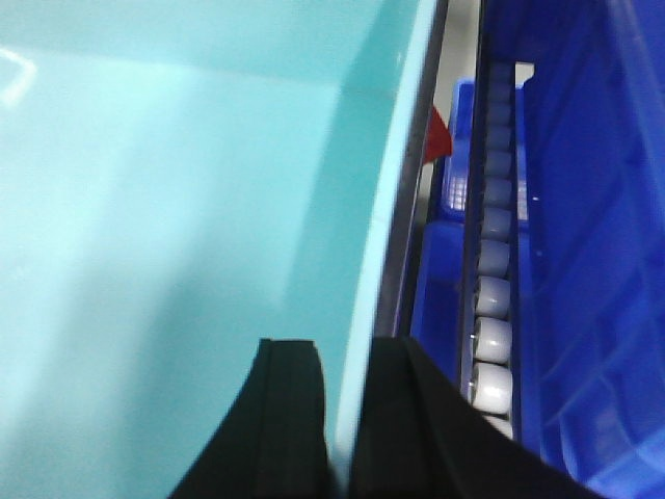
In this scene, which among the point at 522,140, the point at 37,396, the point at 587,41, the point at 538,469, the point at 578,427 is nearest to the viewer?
the point at 538,469

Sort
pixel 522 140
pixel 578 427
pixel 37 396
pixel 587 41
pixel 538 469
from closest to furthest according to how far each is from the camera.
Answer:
pixel 538 469 → pixel 37 396 → pixel 578 427 → pixel 587 41 → pixel 522 140

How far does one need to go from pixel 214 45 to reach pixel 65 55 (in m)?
0.07

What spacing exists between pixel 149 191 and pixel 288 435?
0.541 ft

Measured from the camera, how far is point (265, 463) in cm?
7.4

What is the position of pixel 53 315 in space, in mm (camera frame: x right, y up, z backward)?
(-115, -35, -215)

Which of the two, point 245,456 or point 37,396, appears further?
point 37,396

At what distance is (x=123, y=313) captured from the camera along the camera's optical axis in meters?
0.21

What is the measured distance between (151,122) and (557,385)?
27.6 centimetres

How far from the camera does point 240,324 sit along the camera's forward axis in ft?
0.70

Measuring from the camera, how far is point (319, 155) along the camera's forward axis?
22.3 cm

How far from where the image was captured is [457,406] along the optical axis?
8.5 centimetres

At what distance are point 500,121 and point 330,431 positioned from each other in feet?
1.63

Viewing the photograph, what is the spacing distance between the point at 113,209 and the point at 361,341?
0.494 ft

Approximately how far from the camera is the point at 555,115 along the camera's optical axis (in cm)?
43.8

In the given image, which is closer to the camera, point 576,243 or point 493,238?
point 576,243

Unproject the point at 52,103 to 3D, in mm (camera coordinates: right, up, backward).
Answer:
(-127, 59, -236)

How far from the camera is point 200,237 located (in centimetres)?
21.6

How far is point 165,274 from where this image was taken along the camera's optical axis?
21.4 cm

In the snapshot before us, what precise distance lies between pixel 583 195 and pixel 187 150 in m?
0.25

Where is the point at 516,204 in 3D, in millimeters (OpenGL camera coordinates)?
(164, 25, -459)

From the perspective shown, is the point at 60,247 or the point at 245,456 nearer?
the point at 245,456

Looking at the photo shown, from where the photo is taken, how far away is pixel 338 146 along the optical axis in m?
0.23
